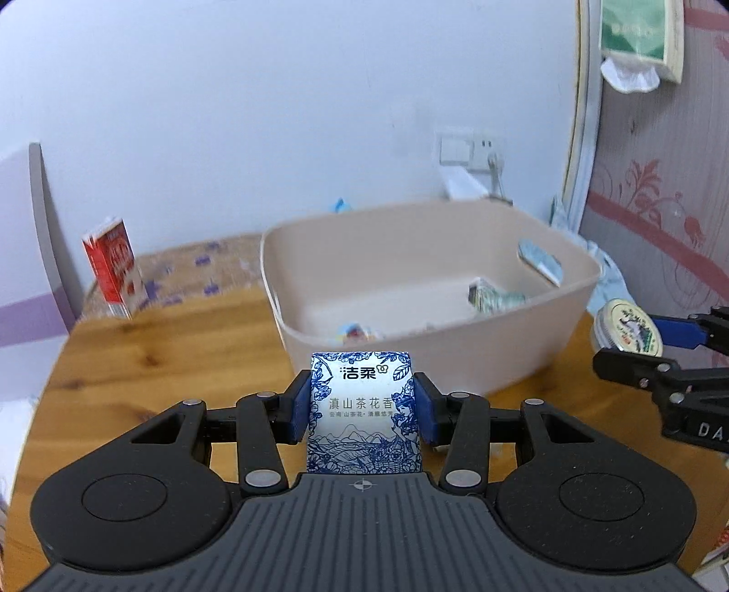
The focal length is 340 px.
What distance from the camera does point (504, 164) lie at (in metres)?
0.68

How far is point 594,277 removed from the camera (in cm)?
24.6

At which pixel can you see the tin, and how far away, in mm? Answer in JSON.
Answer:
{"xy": [627, 328], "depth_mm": 156}

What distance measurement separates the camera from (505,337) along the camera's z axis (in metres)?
0.23

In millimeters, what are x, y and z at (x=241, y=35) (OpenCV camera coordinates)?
(-204, -437, 409)

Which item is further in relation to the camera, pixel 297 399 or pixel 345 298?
pixel 345 298

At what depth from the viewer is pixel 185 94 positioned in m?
0.44

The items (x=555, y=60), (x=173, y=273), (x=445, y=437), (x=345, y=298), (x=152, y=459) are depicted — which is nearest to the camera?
(x=152, y=459)

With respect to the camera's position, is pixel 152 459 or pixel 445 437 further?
pixel 445 437

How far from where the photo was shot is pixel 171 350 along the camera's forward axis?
1.146 ft

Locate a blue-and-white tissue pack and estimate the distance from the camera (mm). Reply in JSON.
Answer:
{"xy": [362, 410], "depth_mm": 130}

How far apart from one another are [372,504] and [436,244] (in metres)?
0.38

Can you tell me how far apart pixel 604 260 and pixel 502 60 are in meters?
0.49

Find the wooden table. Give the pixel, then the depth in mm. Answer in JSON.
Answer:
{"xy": [160, 359], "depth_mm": 335}

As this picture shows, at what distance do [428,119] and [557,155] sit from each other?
37.4 centimetres

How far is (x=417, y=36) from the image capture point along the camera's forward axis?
0.48 metres

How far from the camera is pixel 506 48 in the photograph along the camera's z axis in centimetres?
51.7

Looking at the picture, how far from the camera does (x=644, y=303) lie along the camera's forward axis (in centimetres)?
58.1

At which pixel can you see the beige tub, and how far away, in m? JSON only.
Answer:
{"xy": [456, 346], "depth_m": 0.214}

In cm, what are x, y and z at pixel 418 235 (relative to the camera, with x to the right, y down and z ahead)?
(6.5, -7.6, 39.8)

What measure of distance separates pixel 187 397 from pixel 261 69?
20.03 inches
